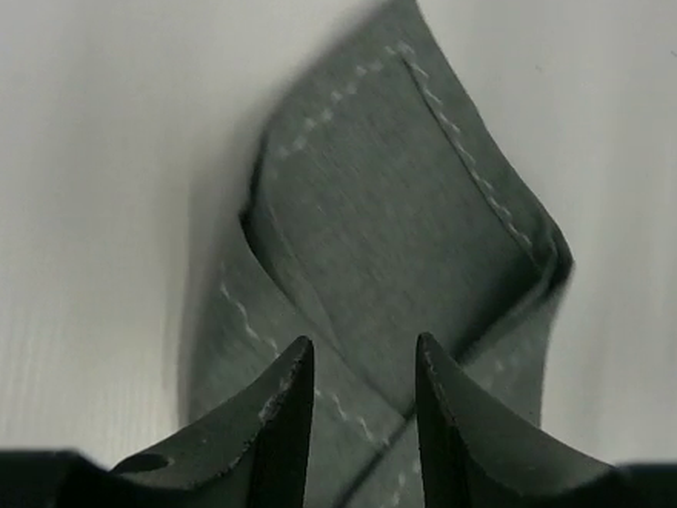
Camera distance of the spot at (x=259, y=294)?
25.7 cm

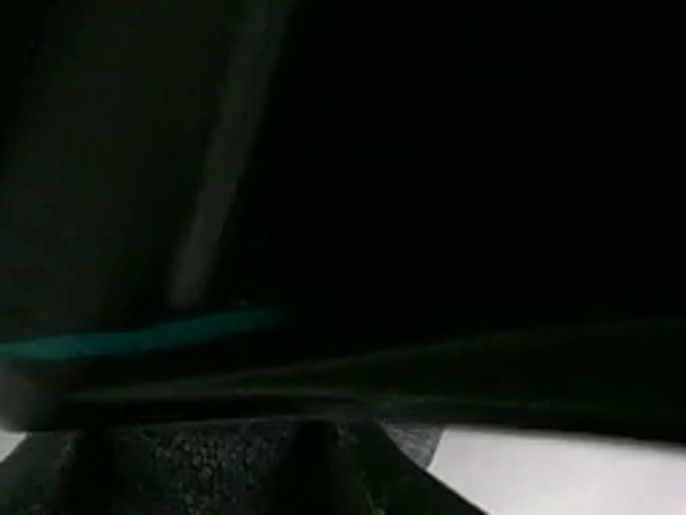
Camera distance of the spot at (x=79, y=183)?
7.9 cm

